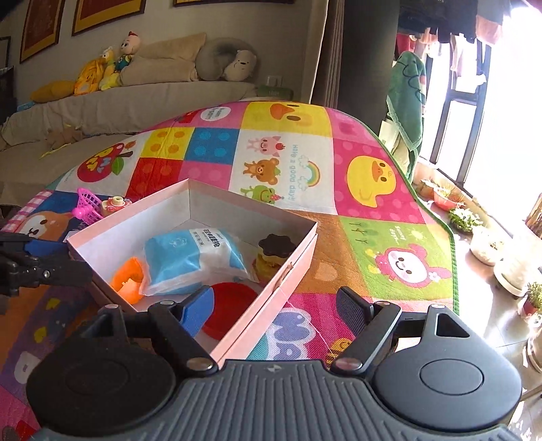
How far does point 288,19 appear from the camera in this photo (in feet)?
3.260

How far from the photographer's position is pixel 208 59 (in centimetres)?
102.4

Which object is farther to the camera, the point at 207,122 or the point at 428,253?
the point at 207,122

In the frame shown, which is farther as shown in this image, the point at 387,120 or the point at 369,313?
the point at 387,120

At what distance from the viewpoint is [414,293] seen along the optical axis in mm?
300

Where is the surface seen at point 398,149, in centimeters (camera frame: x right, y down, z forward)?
(74.1, -47.5, 132.7)

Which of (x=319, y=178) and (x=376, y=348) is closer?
(x=376, y=348)

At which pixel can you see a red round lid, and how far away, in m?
(230, 309), 0.230 m

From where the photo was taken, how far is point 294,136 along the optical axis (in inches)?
19.82

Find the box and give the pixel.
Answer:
[298,261]

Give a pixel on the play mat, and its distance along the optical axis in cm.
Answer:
(373, 210), 46.6 cm

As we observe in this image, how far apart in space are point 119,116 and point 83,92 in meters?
0.463

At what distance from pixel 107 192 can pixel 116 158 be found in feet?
0.268

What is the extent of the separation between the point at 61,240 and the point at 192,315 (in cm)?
34.6

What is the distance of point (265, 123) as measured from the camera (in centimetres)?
51.6

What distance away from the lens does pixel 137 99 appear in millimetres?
1052

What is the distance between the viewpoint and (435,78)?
2197mm

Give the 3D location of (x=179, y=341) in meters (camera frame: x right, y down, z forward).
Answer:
(-0.028, 0.033, 0.065)

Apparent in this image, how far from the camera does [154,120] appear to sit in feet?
3.583

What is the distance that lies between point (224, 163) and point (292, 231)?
9.68 inches
